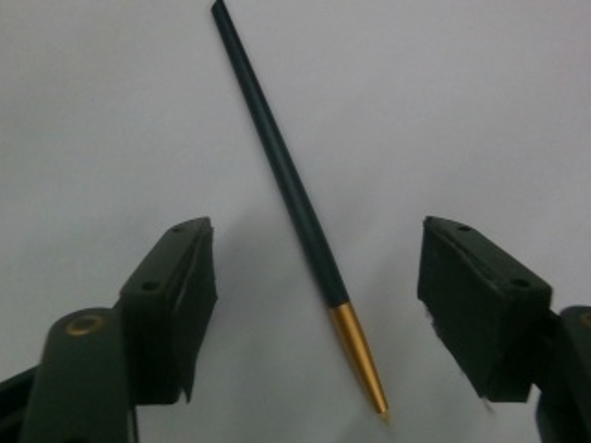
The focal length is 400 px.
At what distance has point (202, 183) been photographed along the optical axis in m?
0.129

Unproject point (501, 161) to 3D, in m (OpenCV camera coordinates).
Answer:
(0.078, -0.023, 0.155)

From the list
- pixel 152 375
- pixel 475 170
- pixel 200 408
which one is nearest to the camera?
pixel 152 375

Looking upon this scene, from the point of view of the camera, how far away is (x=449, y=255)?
0.292ft

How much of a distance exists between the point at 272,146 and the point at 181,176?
0.102 feet

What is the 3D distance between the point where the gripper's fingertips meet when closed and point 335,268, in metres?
0.021

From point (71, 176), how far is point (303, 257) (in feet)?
0.255

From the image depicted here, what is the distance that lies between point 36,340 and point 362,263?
4.10 inches

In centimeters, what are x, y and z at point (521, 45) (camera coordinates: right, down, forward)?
(9.0, -7.1, 16.3)

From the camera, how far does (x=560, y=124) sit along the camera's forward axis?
0.533 ft

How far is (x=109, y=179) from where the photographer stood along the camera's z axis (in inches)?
4.84

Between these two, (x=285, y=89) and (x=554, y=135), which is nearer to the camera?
(x=285, y=89)

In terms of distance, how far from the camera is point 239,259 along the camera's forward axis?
0.423ft

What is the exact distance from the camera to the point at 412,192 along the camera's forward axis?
145 millimetres

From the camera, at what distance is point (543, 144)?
16.0 cm

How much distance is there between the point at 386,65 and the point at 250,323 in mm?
104

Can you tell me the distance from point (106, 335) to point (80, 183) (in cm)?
7.7

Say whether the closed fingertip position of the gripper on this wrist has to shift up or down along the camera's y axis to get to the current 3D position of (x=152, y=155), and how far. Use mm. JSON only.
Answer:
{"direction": "up", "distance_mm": 29}

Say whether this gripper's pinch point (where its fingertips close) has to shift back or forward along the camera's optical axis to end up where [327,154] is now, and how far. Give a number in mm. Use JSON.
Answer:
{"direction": "forward", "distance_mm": 26}

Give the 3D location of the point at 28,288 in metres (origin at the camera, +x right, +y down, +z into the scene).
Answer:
(-0.079, 0.020, 0.115)

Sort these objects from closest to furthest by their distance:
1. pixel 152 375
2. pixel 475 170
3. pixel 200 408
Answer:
pixel 152 375 < pixel 200 408 < pixel 475 170

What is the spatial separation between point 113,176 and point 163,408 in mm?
73

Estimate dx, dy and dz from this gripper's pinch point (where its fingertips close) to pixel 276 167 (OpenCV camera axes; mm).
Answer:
(-11, -26, 19)

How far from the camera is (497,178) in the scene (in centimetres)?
15.3

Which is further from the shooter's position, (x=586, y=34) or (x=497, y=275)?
(x=586, y=34)

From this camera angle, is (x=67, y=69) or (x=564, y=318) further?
(x=67, y=69)

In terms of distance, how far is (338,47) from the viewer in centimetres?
14.5
